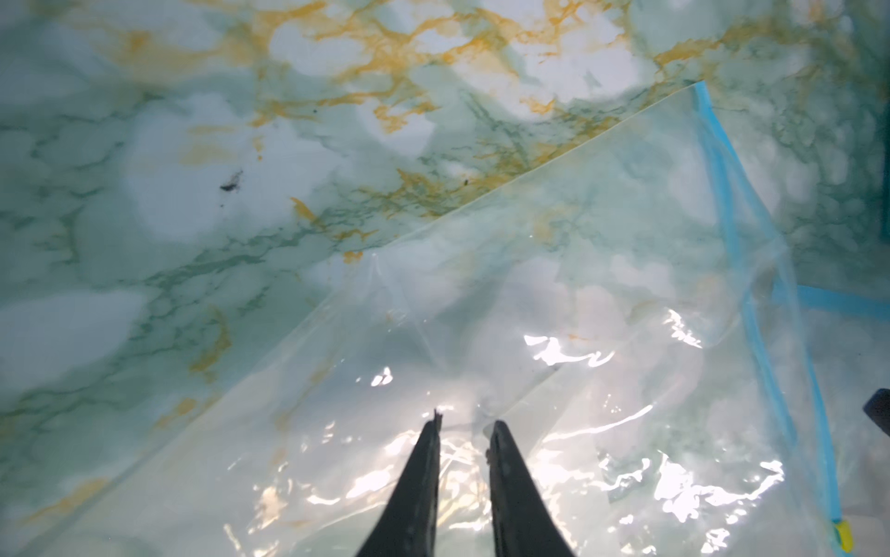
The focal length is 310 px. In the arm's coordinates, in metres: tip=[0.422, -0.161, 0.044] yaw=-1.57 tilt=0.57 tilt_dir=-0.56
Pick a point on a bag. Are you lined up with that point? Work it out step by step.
Bag: pixel (576, 312)
Spot straight below the gripper: (433, 395)
Gap right in the image ≈ 0.068 m
Gap up in the image ≈ 0.028 m
Image right, in the arm's axes = (cos(yaw), sin(yaw)) = (cos(-1.57), sin(-1.57)) = (0.001, -1.000)
Image up, in the arm's axes = (-sin(yaw), cos(yaw)) = (1.000, 0.001)
Move = gap right · image right + gap up · image up = 0.068 · (0.001, -1.000) + 0.028 · (1.000, 0.001) = (0.028, -0.068) m
New position = tip + move = (0.422, -0.161) + (0.028, -0.068) = (0.450, -0.229) m
Length of the move = √(0.028² + (-0.068)²) = 0.074 m
Lined up (within 0.02 m)? 0.074 ≥ 0.02, so no
